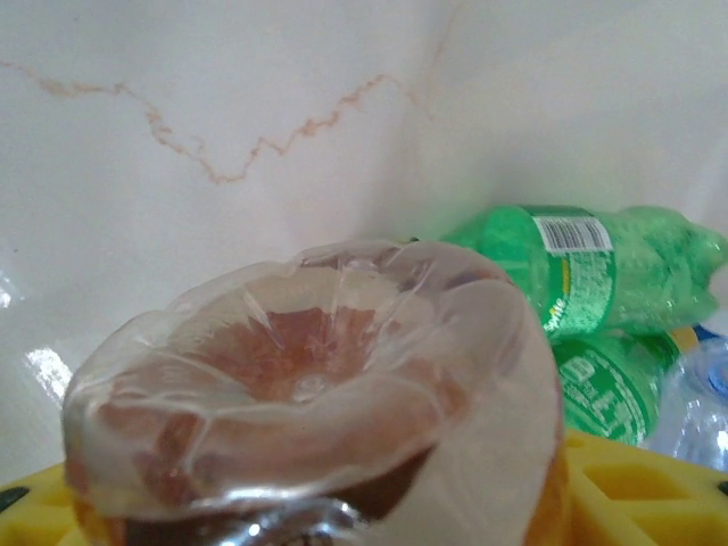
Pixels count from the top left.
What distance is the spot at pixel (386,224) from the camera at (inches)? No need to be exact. 8
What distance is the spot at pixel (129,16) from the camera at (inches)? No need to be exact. 6
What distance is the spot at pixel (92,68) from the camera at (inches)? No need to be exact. 6
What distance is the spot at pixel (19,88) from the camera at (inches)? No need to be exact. 6
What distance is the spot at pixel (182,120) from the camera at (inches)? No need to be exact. 7
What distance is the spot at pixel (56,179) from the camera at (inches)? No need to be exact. 6
